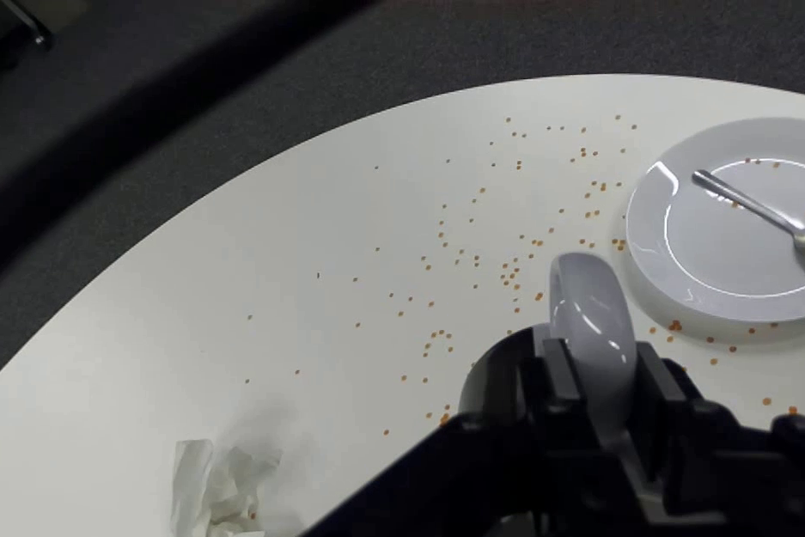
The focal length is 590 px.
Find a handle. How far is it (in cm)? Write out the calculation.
Pixel: (705, 179)
Edges: (692, 173), (801, 230)
Size in the image = √((801 − 692)² + (230 − 173)²) = 123 px
True size ≈ 9.6 cm
Distance = focal length × true size ÷ size in the image = 590 × 9.6 ÷ 123 = 46.0 cm
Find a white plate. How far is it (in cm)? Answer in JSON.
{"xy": [713, 254], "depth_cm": 44.4}
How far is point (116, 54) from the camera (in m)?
2.959
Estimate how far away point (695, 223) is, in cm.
46.2
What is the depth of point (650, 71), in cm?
164.1
